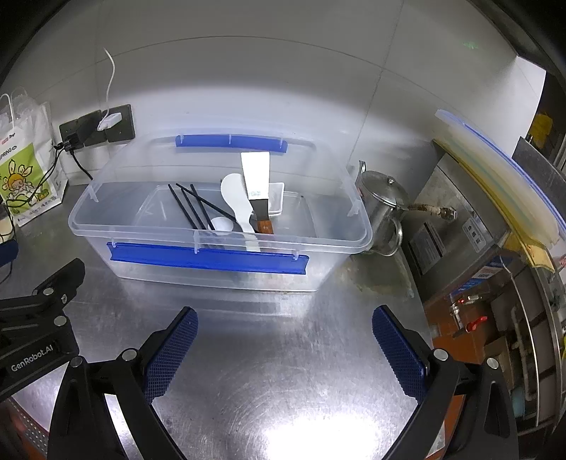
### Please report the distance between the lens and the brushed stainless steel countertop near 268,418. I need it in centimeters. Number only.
21.5

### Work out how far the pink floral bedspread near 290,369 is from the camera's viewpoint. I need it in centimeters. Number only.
Pink floral bedspread not found.

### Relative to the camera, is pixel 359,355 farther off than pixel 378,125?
No.

